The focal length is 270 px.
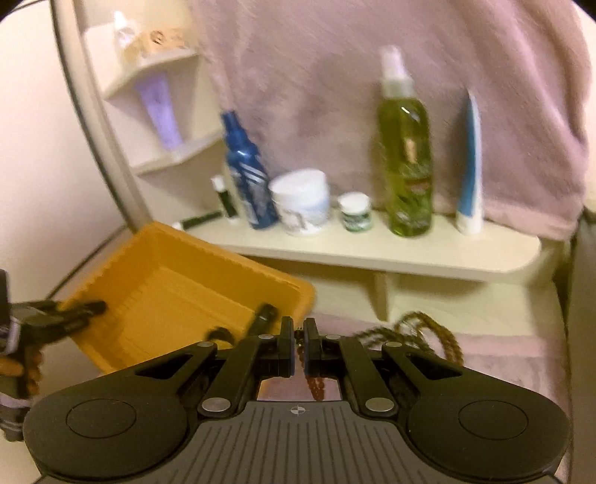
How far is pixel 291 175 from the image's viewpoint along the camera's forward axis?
0.320m

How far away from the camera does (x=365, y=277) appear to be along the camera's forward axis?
1.243 ft

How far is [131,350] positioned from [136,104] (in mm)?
354

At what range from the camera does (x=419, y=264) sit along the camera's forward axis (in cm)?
23.5

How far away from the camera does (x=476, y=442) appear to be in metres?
0.038

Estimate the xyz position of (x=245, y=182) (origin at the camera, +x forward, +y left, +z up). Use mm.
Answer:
(314, 60, 85)

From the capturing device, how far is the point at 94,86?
0.359 meters

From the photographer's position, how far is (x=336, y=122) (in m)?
0.268

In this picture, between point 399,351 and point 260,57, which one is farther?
point 260,57

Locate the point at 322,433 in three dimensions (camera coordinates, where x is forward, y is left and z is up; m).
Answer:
(0.048, -0.005, -0.035)

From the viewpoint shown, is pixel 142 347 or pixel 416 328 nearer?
pixel 416 328

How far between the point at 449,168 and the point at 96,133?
60.5cm

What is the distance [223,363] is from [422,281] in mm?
323

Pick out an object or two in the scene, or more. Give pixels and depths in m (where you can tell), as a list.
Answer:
- reddish-brown bead strand [313,385]
- pink cloth [503,353]: 0.222 m

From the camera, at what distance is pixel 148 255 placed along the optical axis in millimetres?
380

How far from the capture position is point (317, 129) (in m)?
0.282

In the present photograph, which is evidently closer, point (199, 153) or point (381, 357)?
point (381, 357)

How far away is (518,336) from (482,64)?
0.907ft
